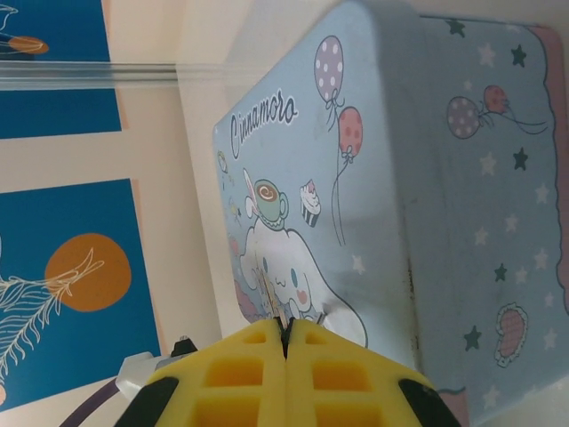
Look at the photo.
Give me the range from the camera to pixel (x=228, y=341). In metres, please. 0.078 m
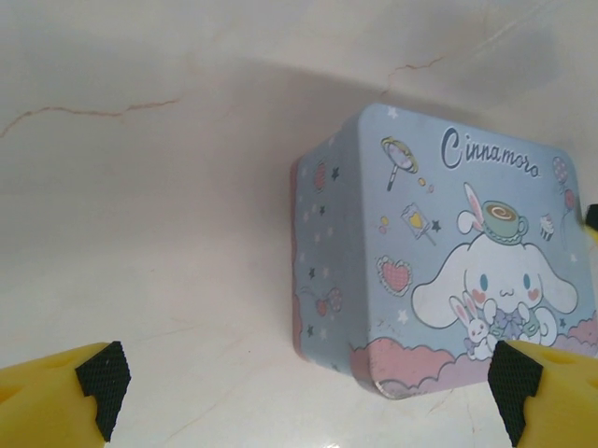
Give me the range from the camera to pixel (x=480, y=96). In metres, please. 0.326 m
